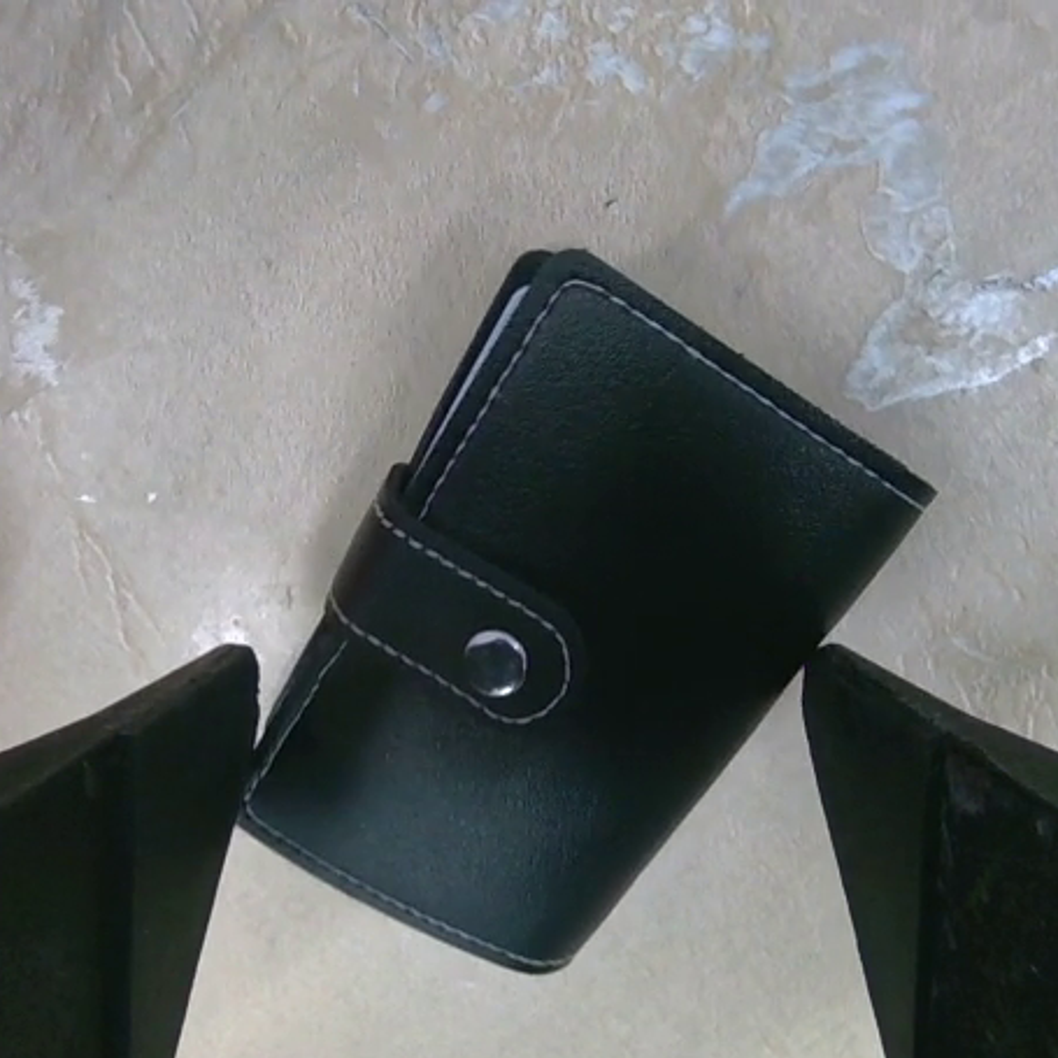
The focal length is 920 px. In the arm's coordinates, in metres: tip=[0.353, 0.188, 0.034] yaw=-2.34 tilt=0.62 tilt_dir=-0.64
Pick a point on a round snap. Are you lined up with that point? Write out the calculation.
Round snap: at (494, 656)
Spot straight below the gripper: (531, 667)
Gap right in the image ~ -0.004 m
Gap up in the image ~ 0.009 m
Image right, in the arm's axes = (cos(yaw), sin(yaw)) = (cos(-2.34), sin(-2.34)) = (-0.696, -0.718)
Image up, in the arm's axes = (-sin(yaw), cos(yaw)) = (0.718, -0.696)
Move = gap right * image right + gap up * image up = -0.004 * (-0.696, -0.718) + 0.009 * (0.718, -0.696) = (0.009, -0.003) m
Goal = tip + move = (0.353, 0.188) + (0.009, -0.003) = (0.362, 0.185) m
Distance to move = sqrt(0.009**2 + (-0.003)**2) = 0.009 m
Lined up (within 0.02 m)? 0.009 < 0.02, so yes
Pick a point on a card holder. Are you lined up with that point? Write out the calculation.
Card holder: at (619, 540)
Spot straight below the gripper: (531, 667)
Gap right in the image ~ 0.014 m
Gap up in the image ~ 0.025 m
Image right, in the arm's axes = (cos(yaw), sin(yaw)) = (cos(-2.34), sin(-2.34)) = (-0.696, -0.718)
Image up, in the arm's axes = (-sin(yaw), cos(yaw)) = (0.718, -0.696)
Move = gap right * image right + gap up * image up = 0.014 * (-0.696, -0.718) + 0.025 * (0.718, -0.696) = (0.008, -0.027) m
Goal = tip + move = (0.353, 0.188) + (0.008, -0.027) = (0.361, 0.161) m
Distance to move = sqrt(0.008**2 + (-0.027)**2) = 0.028 m
Lined up (within 0.02 m)? 0.028 >= 0.02, so no
